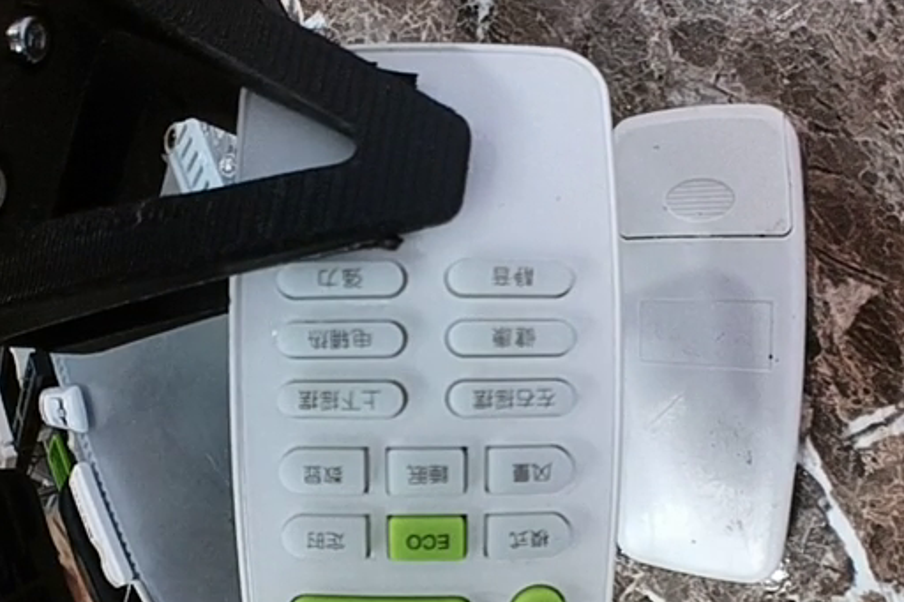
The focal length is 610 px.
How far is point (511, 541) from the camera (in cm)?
7.9
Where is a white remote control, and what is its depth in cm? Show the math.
Location: (428, 383)
Edges: (235, 420), (617, 420)
Size in the image = 617 - 235 = 382 px
Real size ≈ 5.1 cm
Distance from the camera = focal length * real size / size in the image = 610 * 5.1 / 382 = 8.1 cm
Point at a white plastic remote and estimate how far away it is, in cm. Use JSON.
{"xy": [710, 177], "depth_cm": 13.9}
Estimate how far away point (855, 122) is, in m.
0.123
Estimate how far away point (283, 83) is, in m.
0.069
